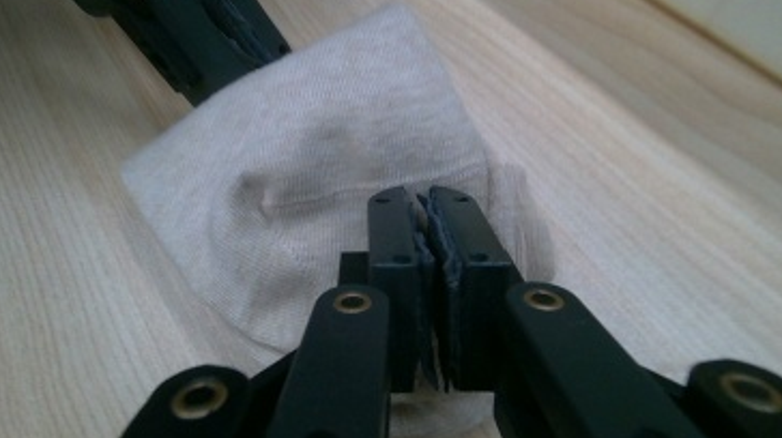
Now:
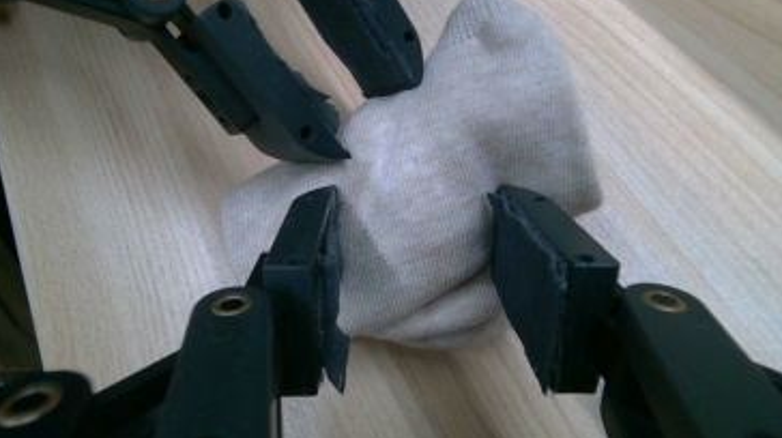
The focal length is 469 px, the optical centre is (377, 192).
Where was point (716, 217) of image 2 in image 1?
[587, 192]
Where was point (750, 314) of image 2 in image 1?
[621, 276]
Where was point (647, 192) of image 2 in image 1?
[525, 175]
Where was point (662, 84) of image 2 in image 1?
[533, 80]
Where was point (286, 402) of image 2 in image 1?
hidden
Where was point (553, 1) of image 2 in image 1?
[433, 13]
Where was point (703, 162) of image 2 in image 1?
[573, 144]
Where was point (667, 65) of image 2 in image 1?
[536, 62]
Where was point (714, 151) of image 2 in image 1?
[581, 134]
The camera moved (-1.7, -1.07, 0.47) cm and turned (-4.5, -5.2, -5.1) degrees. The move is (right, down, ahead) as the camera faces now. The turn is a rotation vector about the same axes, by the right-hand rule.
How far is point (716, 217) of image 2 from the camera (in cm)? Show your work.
Match in image 1: (587, 192)
Lens distortion: small
Without the rotation = (587, 192) rotated by (4.5, 5.2, 5.1) degrees = (642, 176)
Parallax in x = 642 − 716 = -74 px
Pixels from centre = 642 − 377 = 265 px
Depth = (focal length × move right − pixels from centre × move ahead) / parallax = (469 × (-1.7) − 265 × 0.47) / (-74) = (-797.3 − 124.55) / (-74) = -921.85 / (-74) = 12.5 cm
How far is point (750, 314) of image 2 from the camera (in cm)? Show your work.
Match in image 1: (621, 276)
Lens distortion: small
Without the rotation = (621, 276) rotated by (4.5, 5.2, 5.1) degrees = (667, 266)
Parallax in x = 667 − 750 = -83 px
Pixels from centre = 667 − 377 = 290 px
Depth = (focal length × move right − pixels from centre × move ahead) / parallax = (469 × (-1.7) − 290 × 0.47) / (-83) = (-797.3 − 136.3) / (-83) = -933.6 / (-83) = 11.2 cm
